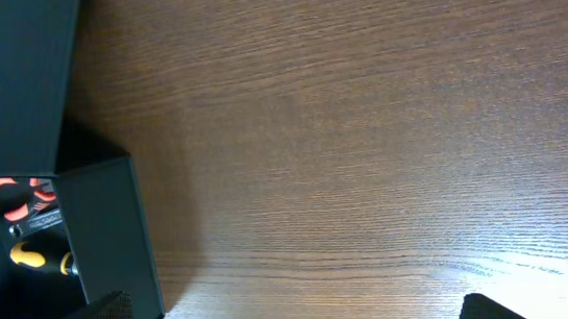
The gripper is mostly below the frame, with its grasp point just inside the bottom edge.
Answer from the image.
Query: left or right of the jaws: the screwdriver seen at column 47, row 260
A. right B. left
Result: B
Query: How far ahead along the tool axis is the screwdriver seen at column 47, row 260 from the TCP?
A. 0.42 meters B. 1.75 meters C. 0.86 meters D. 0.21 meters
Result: D
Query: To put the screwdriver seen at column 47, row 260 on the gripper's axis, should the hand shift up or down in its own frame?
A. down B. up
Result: A
